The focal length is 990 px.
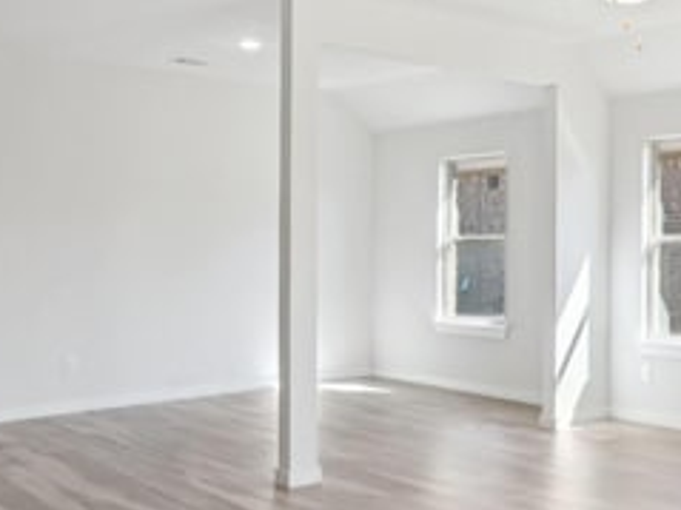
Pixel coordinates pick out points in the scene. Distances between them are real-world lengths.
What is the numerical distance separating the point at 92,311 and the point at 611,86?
412cm

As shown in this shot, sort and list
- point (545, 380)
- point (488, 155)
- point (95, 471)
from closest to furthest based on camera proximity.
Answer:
point (95, 471), point (545, 380), point (488, 155)

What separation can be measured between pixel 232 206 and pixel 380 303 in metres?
1.73

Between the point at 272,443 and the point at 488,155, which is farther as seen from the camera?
the point at 488,155

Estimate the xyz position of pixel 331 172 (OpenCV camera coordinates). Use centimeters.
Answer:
(-4, -74, 909)

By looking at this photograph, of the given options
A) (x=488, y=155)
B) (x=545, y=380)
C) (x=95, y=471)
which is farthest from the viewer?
(x=488, y=155)

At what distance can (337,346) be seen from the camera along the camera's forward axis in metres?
9.13

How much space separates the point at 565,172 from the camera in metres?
6.63

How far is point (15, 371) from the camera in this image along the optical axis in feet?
24.2

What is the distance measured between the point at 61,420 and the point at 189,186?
202cm

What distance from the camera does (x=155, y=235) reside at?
26.2 ft

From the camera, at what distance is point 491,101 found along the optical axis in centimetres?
781

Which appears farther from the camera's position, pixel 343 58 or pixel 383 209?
pixel 383 209

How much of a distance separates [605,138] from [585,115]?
26cm

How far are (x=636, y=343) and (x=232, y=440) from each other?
2779mm

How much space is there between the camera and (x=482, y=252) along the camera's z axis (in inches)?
329

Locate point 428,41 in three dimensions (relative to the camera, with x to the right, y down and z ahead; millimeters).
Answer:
(519, -1222, 5674)

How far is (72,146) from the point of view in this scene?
7595mm

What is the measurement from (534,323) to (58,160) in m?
3.71

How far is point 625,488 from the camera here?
4.93 meters

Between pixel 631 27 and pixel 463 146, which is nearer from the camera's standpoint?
pixel 631 27

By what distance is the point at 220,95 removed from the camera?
825cm

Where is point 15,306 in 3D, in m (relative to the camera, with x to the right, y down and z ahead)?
(-2.21, 0.36, 7.39)
